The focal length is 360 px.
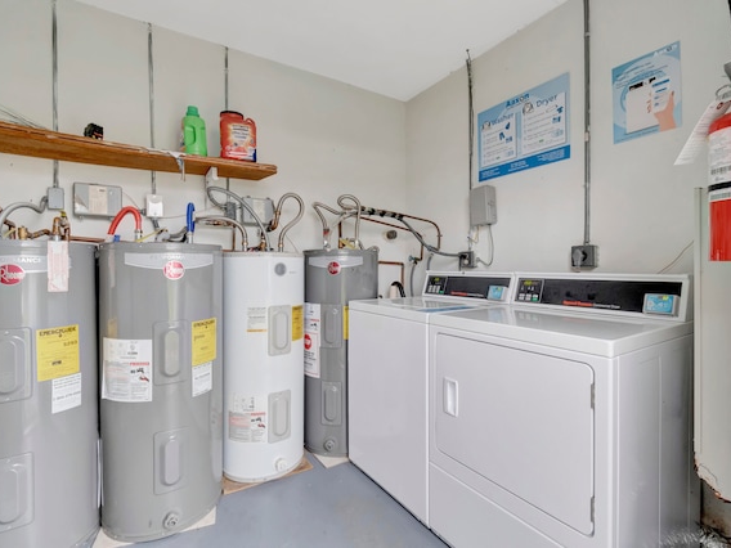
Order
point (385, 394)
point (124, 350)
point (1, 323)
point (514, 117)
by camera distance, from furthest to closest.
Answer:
1. point (514, 117)
2. point (385, 394)
3. point (124, 350)
4. point (1, 323)

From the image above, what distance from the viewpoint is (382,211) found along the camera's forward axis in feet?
8.35

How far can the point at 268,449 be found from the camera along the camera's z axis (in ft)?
5.72

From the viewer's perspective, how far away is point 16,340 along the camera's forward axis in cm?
117

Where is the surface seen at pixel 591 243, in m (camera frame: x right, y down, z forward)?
(1.06, -0.14, 1.67)

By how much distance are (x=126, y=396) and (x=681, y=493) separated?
193cm

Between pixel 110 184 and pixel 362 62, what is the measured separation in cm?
160

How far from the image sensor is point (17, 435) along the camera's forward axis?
3.88 ft

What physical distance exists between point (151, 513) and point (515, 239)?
2083 millimetres

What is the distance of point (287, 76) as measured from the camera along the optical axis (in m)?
2.34

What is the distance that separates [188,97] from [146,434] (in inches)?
68.1

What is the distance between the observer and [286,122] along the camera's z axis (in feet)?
7.67

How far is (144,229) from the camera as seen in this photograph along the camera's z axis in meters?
1.95

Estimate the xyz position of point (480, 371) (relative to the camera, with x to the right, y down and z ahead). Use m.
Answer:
(0.38, 0.32, 1.19)

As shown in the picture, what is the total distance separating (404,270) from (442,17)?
1587 millimetres

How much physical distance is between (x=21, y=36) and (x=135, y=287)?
1.38 m

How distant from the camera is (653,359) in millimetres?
987

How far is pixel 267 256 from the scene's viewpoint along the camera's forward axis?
1.71 metres

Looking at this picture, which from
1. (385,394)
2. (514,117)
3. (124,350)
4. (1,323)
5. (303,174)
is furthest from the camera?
(303,174)

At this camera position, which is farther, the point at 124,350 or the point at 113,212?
the point at 113,212

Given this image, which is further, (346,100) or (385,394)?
(346,100)

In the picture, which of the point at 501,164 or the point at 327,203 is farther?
the point at 327,203

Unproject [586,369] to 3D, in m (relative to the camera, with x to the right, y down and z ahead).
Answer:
(0.57, 0.25, 0.92)
